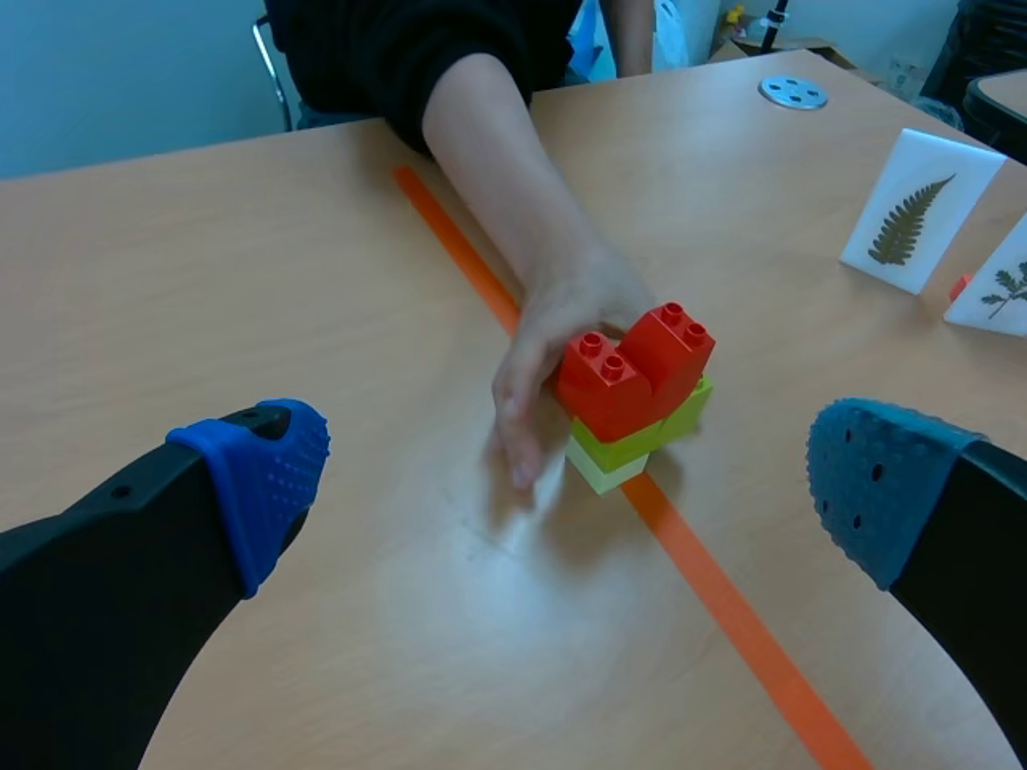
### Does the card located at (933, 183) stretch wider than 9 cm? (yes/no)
No.

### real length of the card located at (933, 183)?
10.5 cm.

